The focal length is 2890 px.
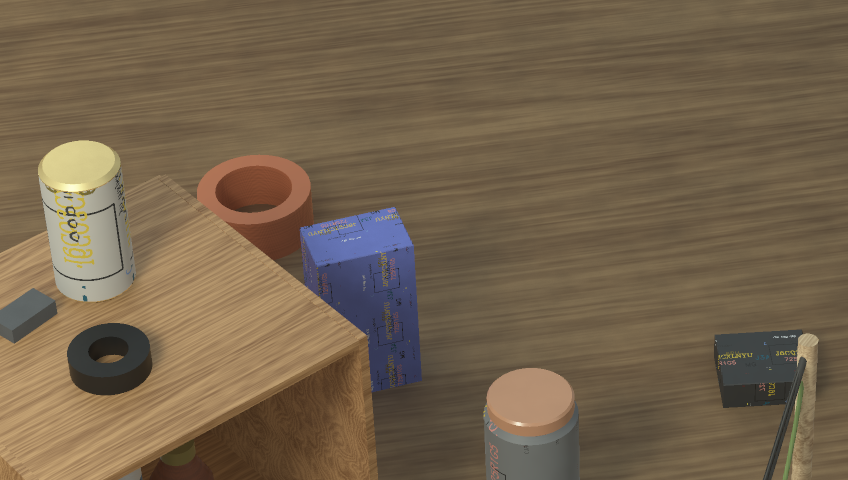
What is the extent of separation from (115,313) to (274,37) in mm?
839

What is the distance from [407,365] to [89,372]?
47.3 centimetres

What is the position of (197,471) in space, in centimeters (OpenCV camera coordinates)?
(-18.9, 19.3, 240.8)

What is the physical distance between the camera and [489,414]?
2.427 m

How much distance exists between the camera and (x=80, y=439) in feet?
7.296

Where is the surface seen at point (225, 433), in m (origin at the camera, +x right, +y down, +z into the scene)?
(-0.179, 0.174, 2.599)

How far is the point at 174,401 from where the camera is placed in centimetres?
225.3

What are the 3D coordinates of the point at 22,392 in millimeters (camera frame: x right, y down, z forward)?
(-316, 120, 2270)

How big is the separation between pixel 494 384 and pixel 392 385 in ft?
0.800

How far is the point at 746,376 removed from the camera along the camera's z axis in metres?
2.618

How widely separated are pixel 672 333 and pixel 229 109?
0.583 meters

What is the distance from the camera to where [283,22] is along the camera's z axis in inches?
123.99

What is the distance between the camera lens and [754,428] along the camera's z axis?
8.549 ft

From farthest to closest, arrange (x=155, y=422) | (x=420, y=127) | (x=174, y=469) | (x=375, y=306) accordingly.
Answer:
(x=420, y=127) → (x=375, y=306) → (x=174, y=469) → (x=155, y=422)

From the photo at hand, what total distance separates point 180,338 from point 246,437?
0.894ft

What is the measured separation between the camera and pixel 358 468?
2.404m

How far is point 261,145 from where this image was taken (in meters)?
2.975

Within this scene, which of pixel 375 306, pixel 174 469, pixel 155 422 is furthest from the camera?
pixel 375 306

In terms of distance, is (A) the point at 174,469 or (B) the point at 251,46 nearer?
(A) the point at 174,469

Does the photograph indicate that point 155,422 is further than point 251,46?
No

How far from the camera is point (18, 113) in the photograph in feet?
9.969

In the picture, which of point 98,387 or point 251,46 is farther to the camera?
point 251,46

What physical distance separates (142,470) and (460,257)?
41.4 cm
